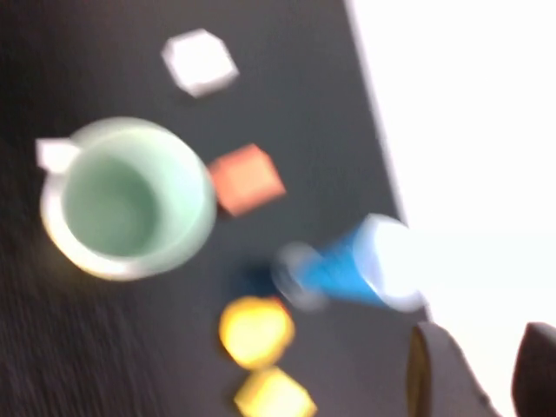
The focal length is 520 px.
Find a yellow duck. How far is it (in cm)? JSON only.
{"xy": [255, 332], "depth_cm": 47.1}
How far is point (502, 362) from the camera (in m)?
0.58
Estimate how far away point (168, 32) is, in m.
0.48
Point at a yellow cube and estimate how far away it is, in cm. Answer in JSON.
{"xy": [269, 394], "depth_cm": 46.7}
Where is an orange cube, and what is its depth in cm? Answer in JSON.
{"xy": [246, 178], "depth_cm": 46.6}
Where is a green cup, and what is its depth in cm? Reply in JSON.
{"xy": [128, 200], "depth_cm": 40.1}
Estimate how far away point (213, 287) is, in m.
0.46
